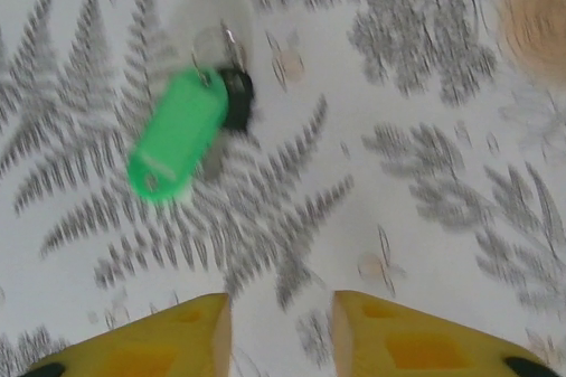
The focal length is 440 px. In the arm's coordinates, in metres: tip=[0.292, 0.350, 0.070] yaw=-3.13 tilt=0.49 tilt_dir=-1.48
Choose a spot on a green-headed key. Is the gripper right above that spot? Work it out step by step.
Green-headed key: pixel (180, 131)
Where the gripper would land: (288, 261)
Offset right in the picture ≈ -0.033 m
Offset up in the picture ≈ 0.044 m
Picture right, in the arm's axes = (cos(yaw), sin(yaw)) = (cos(-3.13), sin(-3.13)) = (-1.000, -0.012)
Picture up, in the arm's axes = (-sin(yaw), cos(yaw)) = (0.012, -1.000)
Move = offset right × picture right + offset up × picture up = -0.033 × (-1.000, -0.012) + 0.044 × (0.012, -1.000) = (0.034, -0.044) m
Target = tip + move = (0.292, 0.350) + (0.034, -0.044) = (0.326, 0.306) m
Distance to move = √(0.034² + (-0.044)²) = 0.056 m
Lined up (within 0.02 m)? 0.056 ≥ 0.02, so no
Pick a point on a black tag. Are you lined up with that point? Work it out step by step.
Black tag: pixel (241, 88)
Where the gripper would land: (288, 261)
Offset right in the picture ≈ -0.014 m
Offset up in the picture ≈ 0.058 m
Picture right, in the arm's axes = (cos(yaw), sin(yaw)) = (cos(-3.13), sin(-3.13)) = (-1.000, -0.012)
Picture up, in the arm's axes = (-sin(yaw), cos(yaw)) = (0.012, -1.000)
Move = offset right × picture right + offset up × picture up = -0.014 × (-1.000, -0.012) + 0.058 × (0.012, -1.000) = (0.015, -0.058) m
Target = tip + move = (0.292, 0.350) + (0.015, -0.058) = (0.307, 0.292) m
Distance to move = √(0.015² + (-0.058)²) = 0.060 m
Lined up (within 0.02 m)? 0.060 ≥ 0.02, so no
